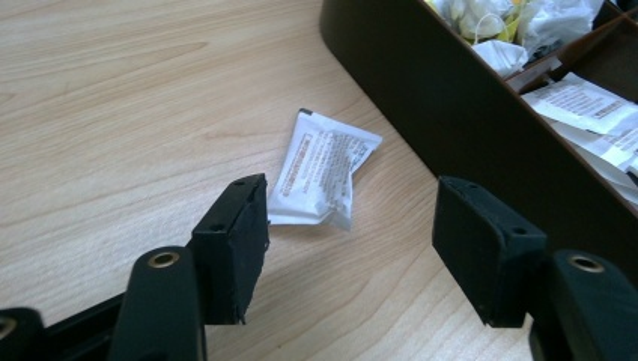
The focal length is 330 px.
(1) Of point (315,74) and the small white sachet at (322,167), which has the smaller depth? Tell me briefly.
Solution: It looks like the small white sachet at (322,167) is nearer.
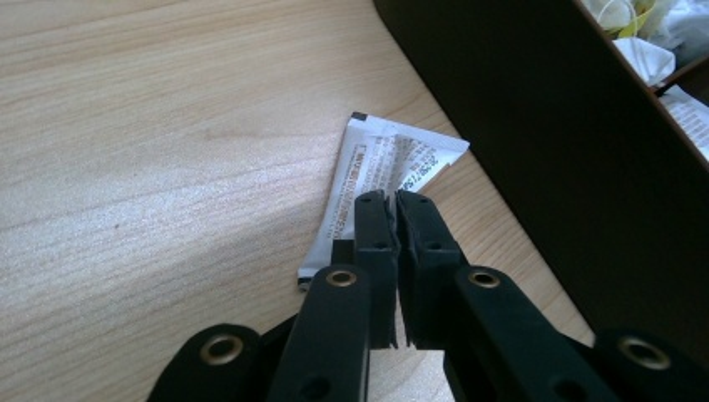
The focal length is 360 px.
(2) Of the small white sachet at (380,171) and point (464,325), which has the smaller depth? Tell me briefly.
Solution: It looks like point (464,325) is nearer.
